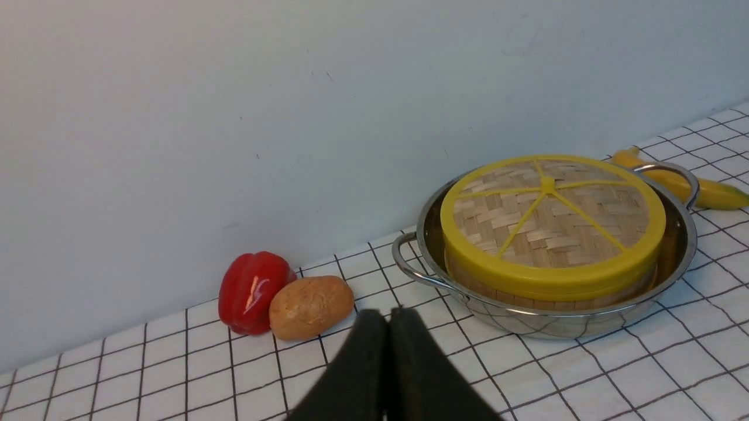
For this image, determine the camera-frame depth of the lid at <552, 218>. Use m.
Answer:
About 0.507 m.
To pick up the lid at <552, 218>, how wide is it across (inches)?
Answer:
About 8.1 in.
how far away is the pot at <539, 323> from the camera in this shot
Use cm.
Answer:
About 47.0 cm.
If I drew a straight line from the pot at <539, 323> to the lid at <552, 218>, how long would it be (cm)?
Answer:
About 10.4 cm.
